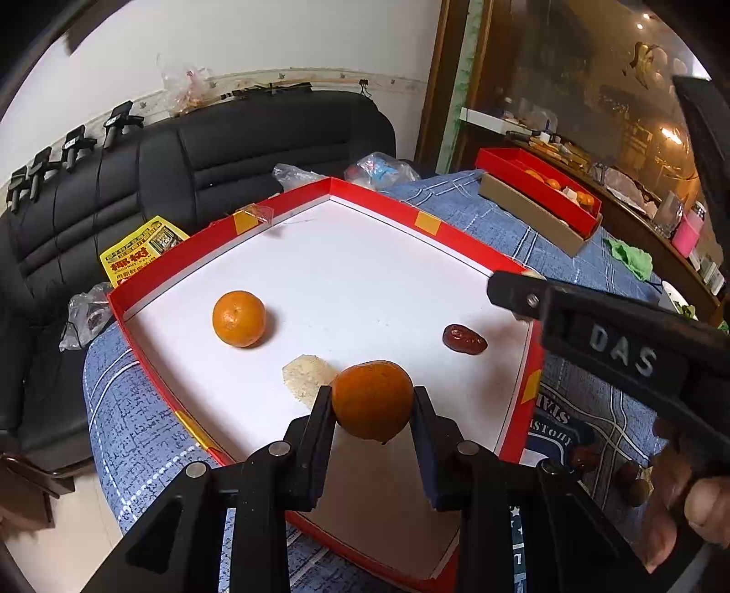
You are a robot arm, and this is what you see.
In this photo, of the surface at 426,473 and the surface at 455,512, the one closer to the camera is the surface at 426,473.
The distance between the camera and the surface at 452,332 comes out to 0.182 meters.
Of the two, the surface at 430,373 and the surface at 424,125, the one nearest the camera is the surface at 430,373.
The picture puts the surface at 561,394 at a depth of 0.179 meters.
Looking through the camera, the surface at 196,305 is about 0.176 meters away.
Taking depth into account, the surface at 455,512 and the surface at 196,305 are 0.211 meters apart.
